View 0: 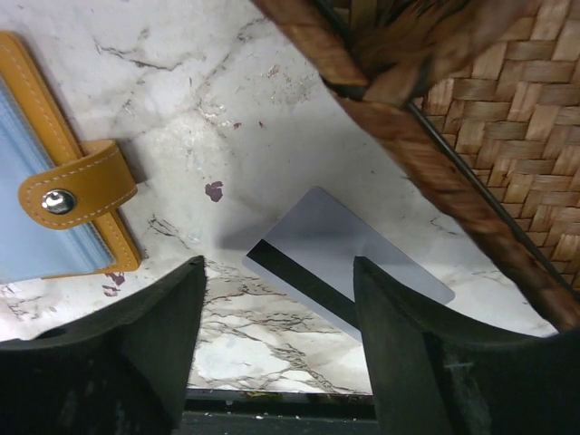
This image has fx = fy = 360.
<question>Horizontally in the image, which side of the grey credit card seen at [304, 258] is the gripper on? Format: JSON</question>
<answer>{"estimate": "left"}</answer>
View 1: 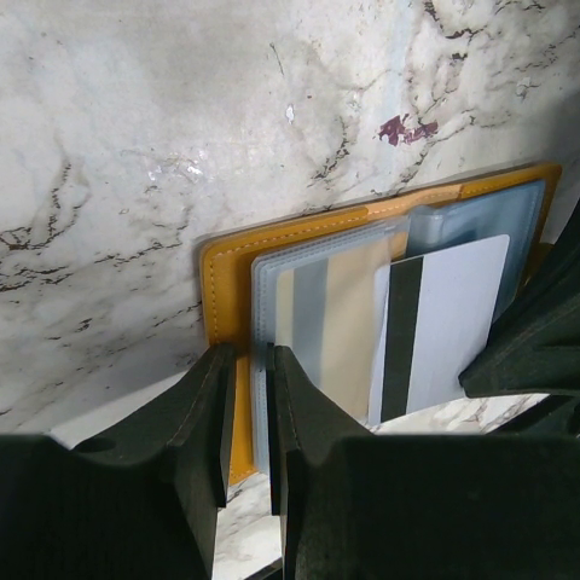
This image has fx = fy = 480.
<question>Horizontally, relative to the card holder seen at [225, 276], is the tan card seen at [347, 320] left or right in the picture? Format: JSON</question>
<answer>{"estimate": "right"}</answer>
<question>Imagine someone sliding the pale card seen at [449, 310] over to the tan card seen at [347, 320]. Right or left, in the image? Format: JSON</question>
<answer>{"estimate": "left"}</answer>
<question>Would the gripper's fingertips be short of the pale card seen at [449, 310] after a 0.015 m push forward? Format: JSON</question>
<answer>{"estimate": true}</answer>
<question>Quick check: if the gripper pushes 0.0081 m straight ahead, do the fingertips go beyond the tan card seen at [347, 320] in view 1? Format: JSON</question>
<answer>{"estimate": false}</answer>
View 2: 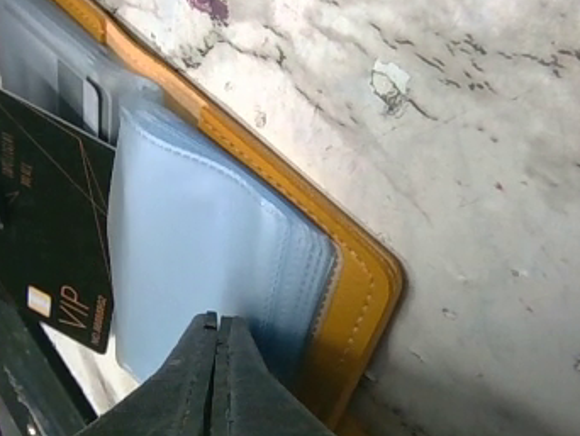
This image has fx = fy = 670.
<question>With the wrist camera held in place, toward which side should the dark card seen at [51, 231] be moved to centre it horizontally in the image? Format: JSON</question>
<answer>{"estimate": "right"}</answer>
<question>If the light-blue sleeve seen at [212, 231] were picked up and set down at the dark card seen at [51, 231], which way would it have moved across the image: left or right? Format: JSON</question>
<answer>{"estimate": "left"}</answer>
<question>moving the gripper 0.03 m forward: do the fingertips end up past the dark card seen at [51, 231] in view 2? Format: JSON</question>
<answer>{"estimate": false}</answer>
